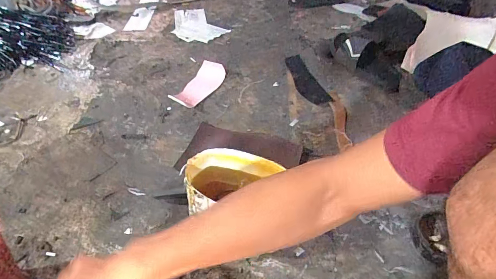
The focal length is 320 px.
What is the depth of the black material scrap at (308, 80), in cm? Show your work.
Edges: (286, 57), (323, 104)
Actual size: about 19.0 cm
Size in pixels = sqrt((323 - 286)^2 + (104 - 57)^2) = 60 px
Depth = focal length * actual size / size in pixels = 320 * 19.0 / 60 = 101.3 cm
